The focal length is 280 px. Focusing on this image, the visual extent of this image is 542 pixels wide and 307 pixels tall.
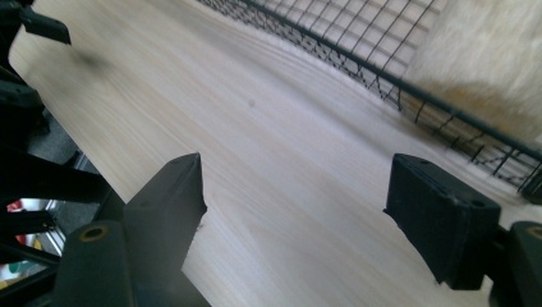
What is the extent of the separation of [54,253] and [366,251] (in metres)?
1.588

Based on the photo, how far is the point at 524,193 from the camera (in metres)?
0.154

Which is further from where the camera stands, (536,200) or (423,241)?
(536,200)

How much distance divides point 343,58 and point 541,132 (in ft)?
0.407

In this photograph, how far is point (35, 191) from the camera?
0.426m

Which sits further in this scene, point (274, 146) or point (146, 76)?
point (146, 76)

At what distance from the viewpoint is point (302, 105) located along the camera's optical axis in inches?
8.37

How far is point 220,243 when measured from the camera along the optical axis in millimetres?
226

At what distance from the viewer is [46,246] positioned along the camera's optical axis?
131.3 cm

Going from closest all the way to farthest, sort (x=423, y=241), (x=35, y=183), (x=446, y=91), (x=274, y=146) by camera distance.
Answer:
(x=423, y=241) → (x=446, y=91) → (x=274, y=146) → (x=35, y=183)

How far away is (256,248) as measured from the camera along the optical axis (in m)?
0.213

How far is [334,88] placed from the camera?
204mm

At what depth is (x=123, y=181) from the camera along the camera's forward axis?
27.7cm

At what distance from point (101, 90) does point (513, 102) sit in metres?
0.353

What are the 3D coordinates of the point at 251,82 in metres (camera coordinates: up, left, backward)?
(0.059, 0.016, -0.233)

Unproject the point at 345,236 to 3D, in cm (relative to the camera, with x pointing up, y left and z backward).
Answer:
(-5.6, -5.1, -18.9)

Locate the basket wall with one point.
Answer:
[357, 60]

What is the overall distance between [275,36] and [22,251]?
4.761 ft
